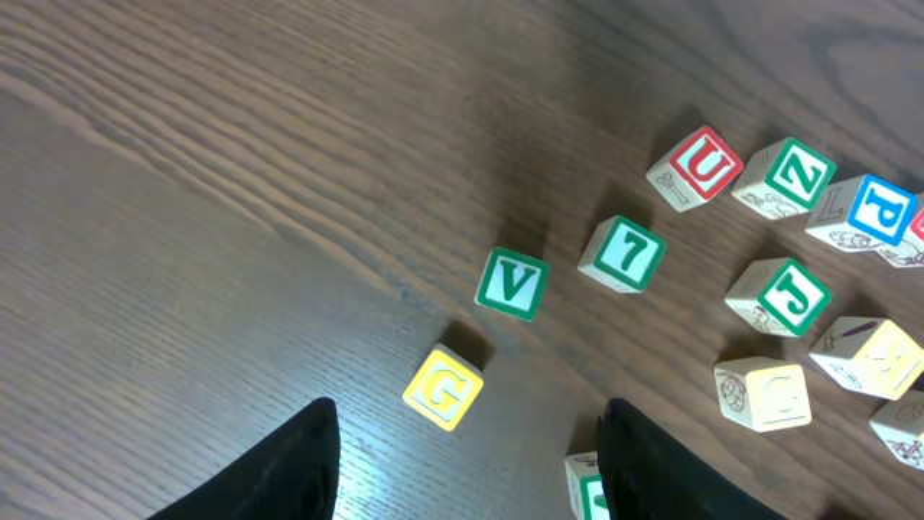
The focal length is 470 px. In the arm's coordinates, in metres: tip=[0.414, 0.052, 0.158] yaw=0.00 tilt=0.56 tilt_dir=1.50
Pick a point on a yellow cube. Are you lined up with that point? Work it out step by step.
Yellow cube: pixel (448, 383)
Spot straight below the gripper: (450, 357)
Gap right in the image ~ -0.001 m
Gap up in the image ~ -0.013 m
Image right, in the arm's axes = (cos(yaw), sin(yaw)) = (cos(0.00), sin(0.00)) = (1.000, 0.000)
Image up, in the arm's axes = (-sin(yaw), cos(yaw)) = (0.000, 1.000)
Move = gap right * image right + gap up * image up = -0.001 * (1.000, 0.000) + (-0.013) * (0.000, 1.000) = (-0.001, -0.013) m
Target = tip + move = (0.414, 0.052) + (-0.001, -0.013) = (0.413, 0.039) m
Length of the move = sqrt((-0.001)**2 + (-0.013)**2) = 0.013 m
Lined up (within 0.02 m)? 0.013 < 0.02, so yes
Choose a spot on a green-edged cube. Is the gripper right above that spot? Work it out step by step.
Green-edged cube: pixel (514, 275)
Spot straight below the gripper: (450, 357)
Gap right in the image ~ 0.031 m
Gap up in the image ~ 0.040 m
Image right, in the arm's axes = (cos(yaw), sin(yaw)) = (cos(0.00), sin(0.00)) = (1.000, 0.000)
Image up, in the arm's axes = (-sin(yaw), cos(yaw)) = (0.000, 1.000)
Move = gap right * image right + gap up * image up = 0.031 * (1.000, 0.000) + 0.040 * (0.000, 1.000) = (0.031, 0.040) m
Target = tip + move = (0.414, 0.052) + (0.031, 0.040) = (0.445, 0.092) m
Length of the move = sqrt(0.031**2 + 0.040**2) = 0.051 m
Lined up (within 0.02 m)? 0.051 >= 0.02, so no
